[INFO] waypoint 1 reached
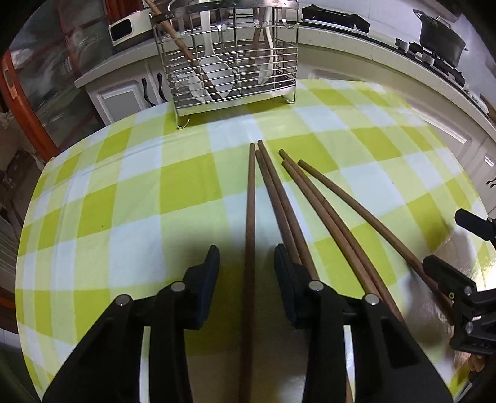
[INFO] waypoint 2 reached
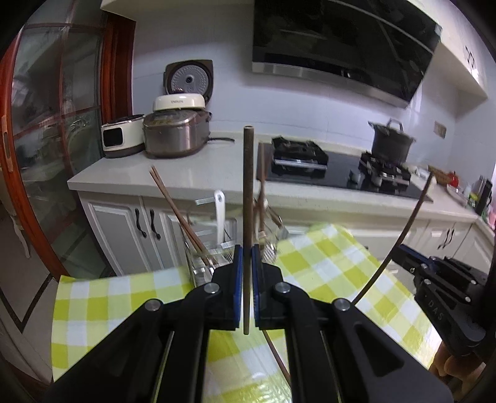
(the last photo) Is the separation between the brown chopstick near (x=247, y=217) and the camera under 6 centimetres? No
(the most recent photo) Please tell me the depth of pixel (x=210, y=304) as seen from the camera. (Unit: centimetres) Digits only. 7.2
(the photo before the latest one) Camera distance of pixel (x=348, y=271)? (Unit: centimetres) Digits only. 11.9
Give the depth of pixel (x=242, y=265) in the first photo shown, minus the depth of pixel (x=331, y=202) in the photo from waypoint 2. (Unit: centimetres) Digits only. -36.8
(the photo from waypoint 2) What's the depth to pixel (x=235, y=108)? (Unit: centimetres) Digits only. 92.4
